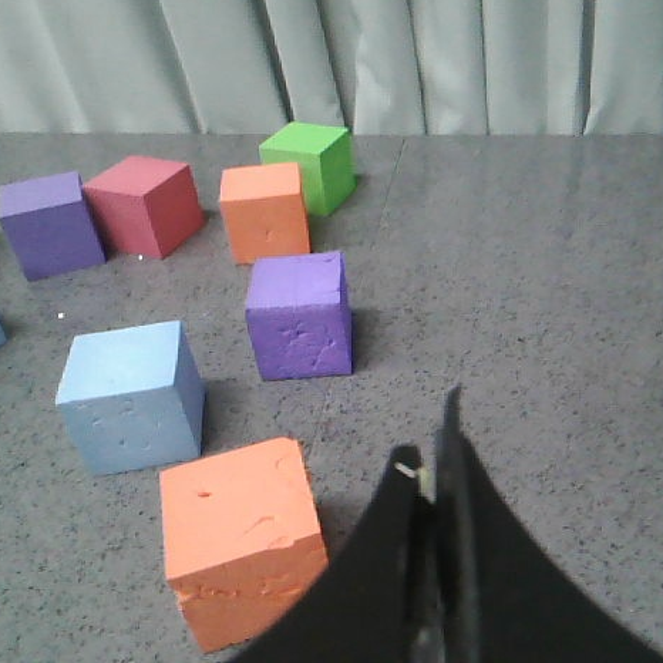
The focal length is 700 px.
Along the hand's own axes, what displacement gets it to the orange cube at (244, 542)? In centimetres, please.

left 7.7, down 12.3 and forward 13.9

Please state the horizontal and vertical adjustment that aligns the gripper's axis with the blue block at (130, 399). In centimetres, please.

left 16.0 and down 10.8

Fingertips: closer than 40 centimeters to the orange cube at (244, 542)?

yep

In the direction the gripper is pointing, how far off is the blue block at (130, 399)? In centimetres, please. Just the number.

23.5

